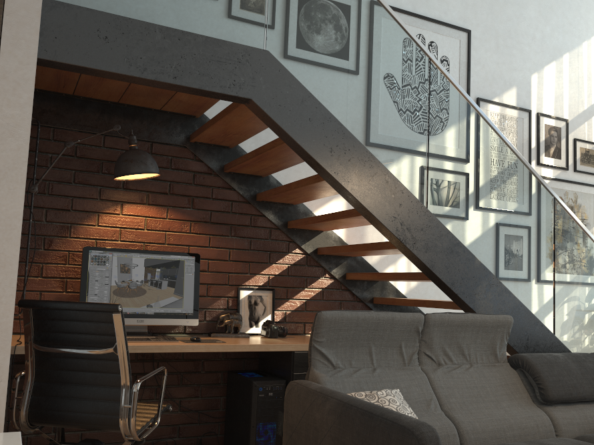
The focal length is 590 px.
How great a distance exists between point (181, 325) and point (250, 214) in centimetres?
94

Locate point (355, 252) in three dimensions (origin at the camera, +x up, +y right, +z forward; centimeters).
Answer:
(-20, 39, 397)

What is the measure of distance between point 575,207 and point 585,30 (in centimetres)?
183

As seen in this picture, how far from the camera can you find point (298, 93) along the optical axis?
10.0 feet

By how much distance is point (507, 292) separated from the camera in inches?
141

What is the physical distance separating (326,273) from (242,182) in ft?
3.03

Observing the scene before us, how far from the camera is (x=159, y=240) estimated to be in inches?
153

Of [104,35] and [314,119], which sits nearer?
[104,35]

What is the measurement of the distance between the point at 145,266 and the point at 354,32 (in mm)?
1866

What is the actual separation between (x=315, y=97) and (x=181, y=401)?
2.15 meters

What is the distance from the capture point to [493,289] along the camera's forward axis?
353 cm

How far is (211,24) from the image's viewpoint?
292 cm

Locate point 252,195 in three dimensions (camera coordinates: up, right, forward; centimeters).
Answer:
(19, -31, 418)

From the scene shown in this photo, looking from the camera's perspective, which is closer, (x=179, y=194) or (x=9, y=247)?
(x=9, y=247)

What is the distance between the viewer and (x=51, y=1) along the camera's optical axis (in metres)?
2.56

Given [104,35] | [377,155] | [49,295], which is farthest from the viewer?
[49,295]

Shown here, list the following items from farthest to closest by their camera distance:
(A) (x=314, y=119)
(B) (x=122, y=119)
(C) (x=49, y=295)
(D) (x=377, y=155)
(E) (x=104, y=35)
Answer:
(B) (x=122, y=119) > (C) (x=49, y=295) > (D) (x=377, y=155) > (A) (x=314, y=119) > (E) (x=104, y=35)

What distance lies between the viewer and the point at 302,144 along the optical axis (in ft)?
9.96

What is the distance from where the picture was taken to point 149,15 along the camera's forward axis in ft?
9.14

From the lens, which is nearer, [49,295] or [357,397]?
[357,397]

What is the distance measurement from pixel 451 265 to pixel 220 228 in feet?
5.19

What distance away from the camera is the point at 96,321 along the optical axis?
255 centimetres

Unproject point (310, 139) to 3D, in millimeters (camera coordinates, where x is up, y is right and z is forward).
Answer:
(430, 71, 3059)
